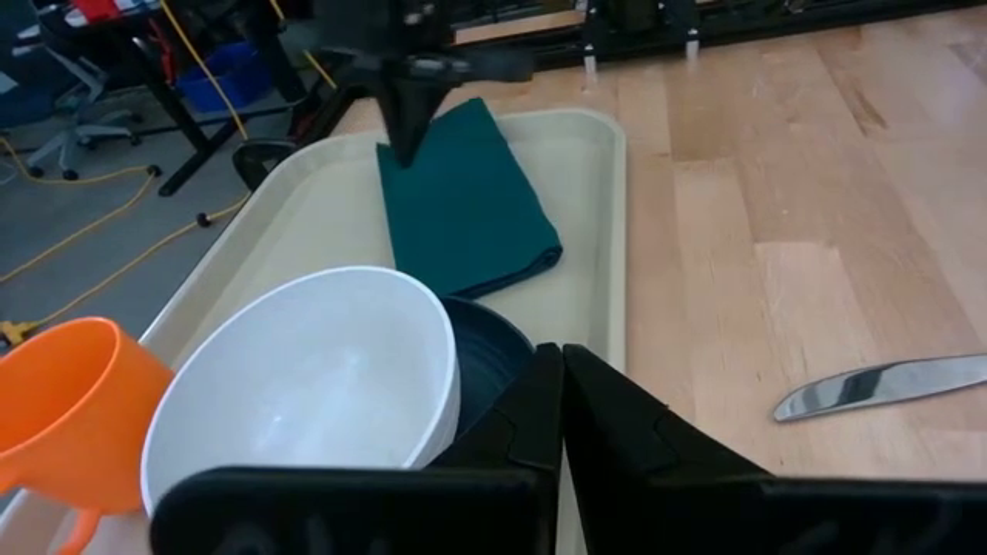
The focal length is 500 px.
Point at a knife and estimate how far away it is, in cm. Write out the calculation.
Position in the image: (882, 384)
Endpoints: (876, 365), (883, 403)
Apparent span = √((883 - 876)² + (403 - 365)²) = 39 px
Actual span ≈ 2.0 cm
Distance from the camera = focal length · actual span / apparent span = 500 · 2.0 / 39 = 25.6 cm
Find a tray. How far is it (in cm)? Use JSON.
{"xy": [306, 228], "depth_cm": 46.3}
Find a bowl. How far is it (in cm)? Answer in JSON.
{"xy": [316, 386], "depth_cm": 28.8}
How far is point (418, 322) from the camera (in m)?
0.263
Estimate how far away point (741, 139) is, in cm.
41.0
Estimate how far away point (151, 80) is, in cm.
261.5
